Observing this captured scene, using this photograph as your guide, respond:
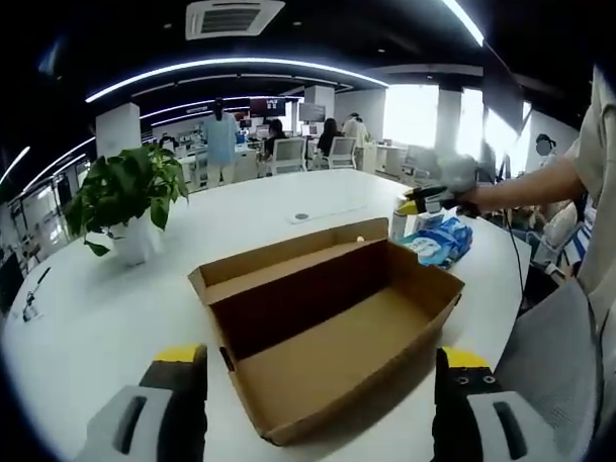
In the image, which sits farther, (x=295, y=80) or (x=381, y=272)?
(x=295, y=80)

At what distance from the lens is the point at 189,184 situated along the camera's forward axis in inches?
116.51

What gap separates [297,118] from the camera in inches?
135.60

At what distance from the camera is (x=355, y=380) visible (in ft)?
0.669

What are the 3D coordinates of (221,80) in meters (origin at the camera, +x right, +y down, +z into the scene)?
(-2.189, -3.756, 3.970)

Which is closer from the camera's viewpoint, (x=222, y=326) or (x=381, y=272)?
(x=222, y=326)

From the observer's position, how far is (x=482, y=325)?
0.818ft

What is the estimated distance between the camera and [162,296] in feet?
1.087

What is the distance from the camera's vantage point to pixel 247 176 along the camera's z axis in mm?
2994

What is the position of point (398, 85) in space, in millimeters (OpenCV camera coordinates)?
(2118, -3697, 4044)

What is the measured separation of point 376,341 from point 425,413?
0.128 m

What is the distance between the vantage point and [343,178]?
109.6 cm

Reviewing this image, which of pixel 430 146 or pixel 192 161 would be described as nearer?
pixel 192 161

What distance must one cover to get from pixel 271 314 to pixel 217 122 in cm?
258.1

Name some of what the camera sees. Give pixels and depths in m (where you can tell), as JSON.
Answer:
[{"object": "blue soft pack", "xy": [442, 240], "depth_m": 0.422}, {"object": "potted green plant", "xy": [126, 195]}, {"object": "brown cardboard shoe box", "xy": [292, 265]}]

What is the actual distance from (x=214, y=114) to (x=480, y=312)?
2.842 m

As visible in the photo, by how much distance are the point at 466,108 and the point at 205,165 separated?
4909 mm

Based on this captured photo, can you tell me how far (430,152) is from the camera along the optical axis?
139.30 inches
